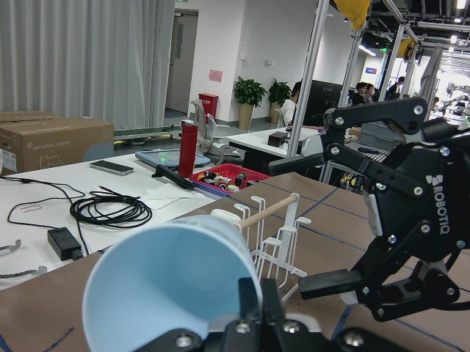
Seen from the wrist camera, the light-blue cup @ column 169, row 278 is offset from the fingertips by 0.05 metres to the left.
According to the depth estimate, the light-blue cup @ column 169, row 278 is 0.21 metres from the camera.
